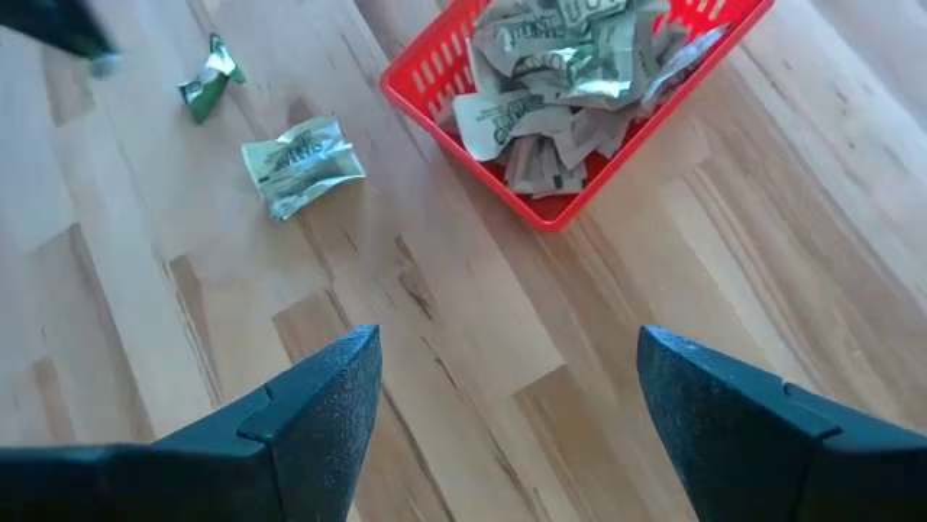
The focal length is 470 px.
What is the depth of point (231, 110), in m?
0.30
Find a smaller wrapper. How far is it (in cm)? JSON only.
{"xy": [200, 92], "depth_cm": 29.6}
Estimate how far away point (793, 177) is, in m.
0.25
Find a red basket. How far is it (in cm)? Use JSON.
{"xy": [426, 77], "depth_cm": 24.4}
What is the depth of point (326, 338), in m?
0.27
